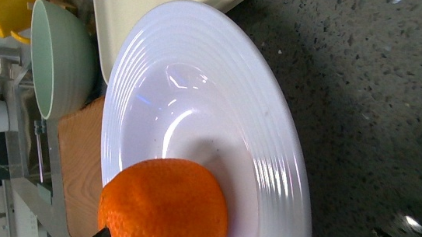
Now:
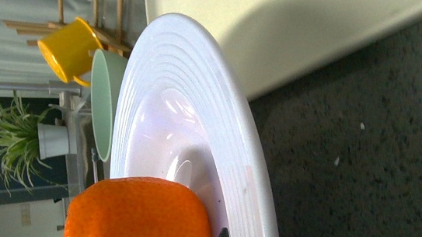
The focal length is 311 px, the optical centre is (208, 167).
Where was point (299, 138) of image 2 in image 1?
hidden
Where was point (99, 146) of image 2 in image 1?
[42, 107]
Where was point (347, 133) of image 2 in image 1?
[268, 59]
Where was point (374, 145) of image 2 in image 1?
[288, 67]
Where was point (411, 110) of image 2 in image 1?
[315, 32]
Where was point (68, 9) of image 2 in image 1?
out of view
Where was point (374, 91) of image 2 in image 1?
[288, 18]
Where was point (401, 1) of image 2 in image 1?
out of view
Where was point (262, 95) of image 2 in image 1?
hidden
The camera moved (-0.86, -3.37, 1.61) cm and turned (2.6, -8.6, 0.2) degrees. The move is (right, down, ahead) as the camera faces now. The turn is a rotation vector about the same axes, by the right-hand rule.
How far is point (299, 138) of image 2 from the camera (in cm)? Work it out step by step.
Match in image 1: hidden, so can't triangulate
Estimated depth ≈ 16.8 cm
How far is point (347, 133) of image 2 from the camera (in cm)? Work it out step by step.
Match in image 1: (268, 59)
Lens distortion: small
With the camera's turn undone = (268, 59) rotated by (-2.6, 8.6, -0.2) degrees = (317, 70)
Shift in y = 70 - 133 = -63 px
Pixels from centre = 70 - 167 = -97 px
Depth = (focal length × move down - pixels from centre × move ahead) / shift = (311 × (-3.37) - (-97) × 1.61) / (-63) = (-1048.07 - (-156.17)) / (-63) = -891.9 / (-63) = 14.2 cm
